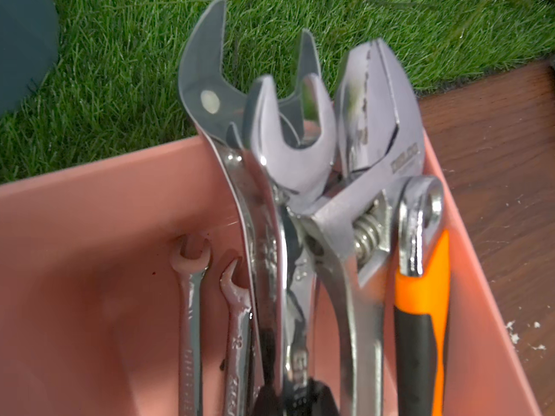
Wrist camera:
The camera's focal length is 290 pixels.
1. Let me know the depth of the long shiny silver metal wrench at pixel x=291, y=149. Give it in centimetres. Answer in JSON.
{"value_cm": 8.1}
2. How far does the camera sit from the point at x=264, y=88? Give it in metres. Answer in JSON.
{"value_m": 0.080}
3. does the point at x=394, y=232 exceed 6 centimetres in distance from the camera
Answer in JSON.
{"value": true}
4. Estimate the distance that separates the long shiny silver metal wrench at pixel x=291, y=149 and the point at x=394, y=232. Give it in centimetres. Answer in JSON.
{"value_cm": 4.4}
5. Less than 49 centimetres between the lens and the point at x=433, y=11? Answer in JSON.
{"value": true}
